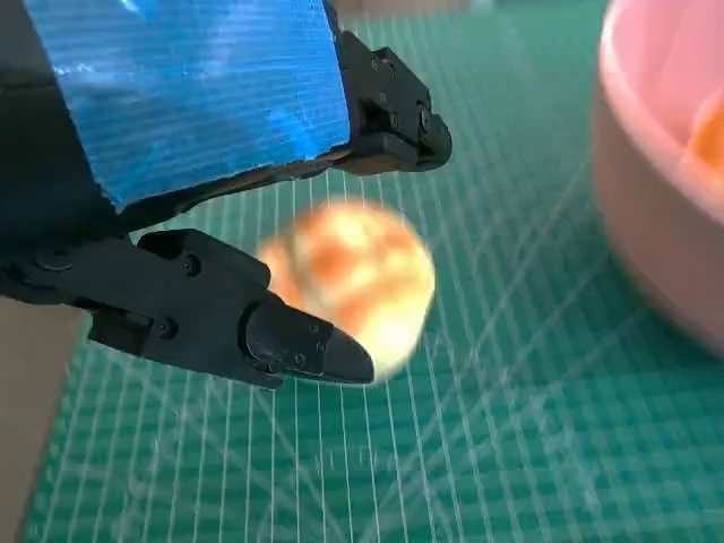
Q1. how far away is the spot at column 586, row 87 from the roll at column 351, row 283
Round it. Tell me briefly.
A1. Looks like 0.23 m.

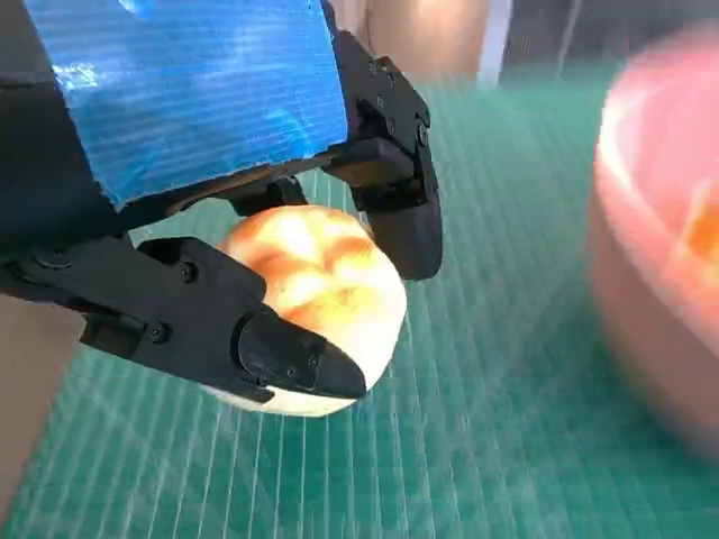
Q2. how far away is the spot at column 412, row 108 from the spot at column 692, row 464
Round it. Tell me briefly.
A2. Looks like 0.17 m.

